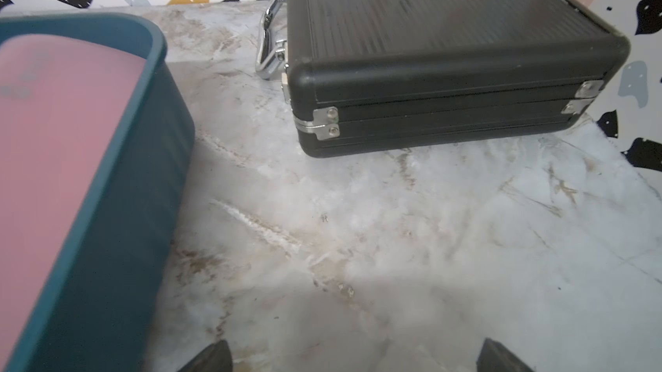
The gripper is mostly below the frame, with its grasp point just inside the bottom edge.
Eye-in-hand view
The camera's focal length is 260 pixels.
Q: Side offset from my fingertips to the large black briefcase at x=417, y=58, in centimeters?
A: 3cm right.
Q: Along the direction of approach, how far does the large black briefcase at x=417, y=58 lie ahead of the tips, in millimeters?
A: Approximately 101mm.
